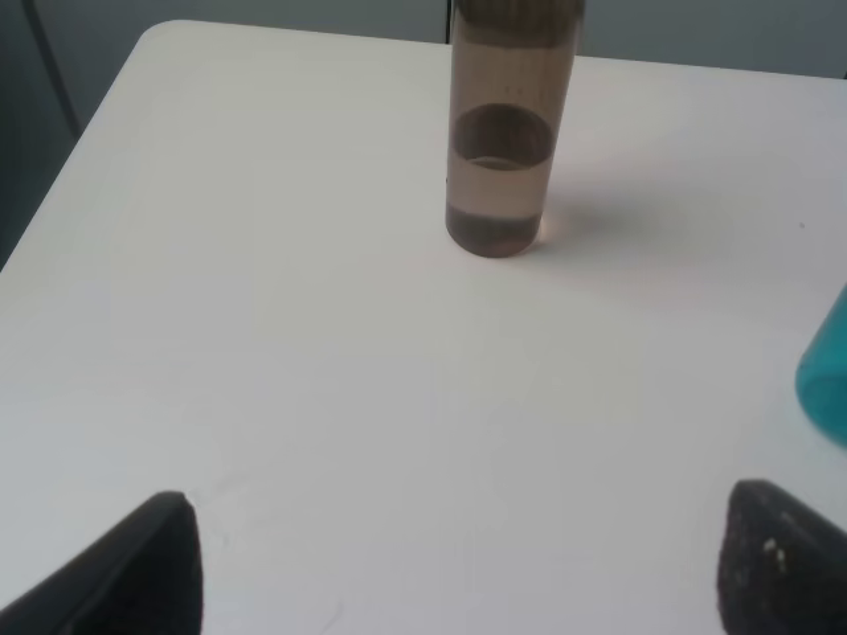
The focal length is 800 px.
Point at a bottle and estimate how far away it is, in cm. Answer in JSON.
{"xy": [512, 45], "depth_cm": 39.5}
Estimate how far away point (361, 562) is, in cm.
36.2
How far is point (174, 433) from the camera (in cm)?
40.4
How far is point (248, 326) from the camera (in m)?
0.454
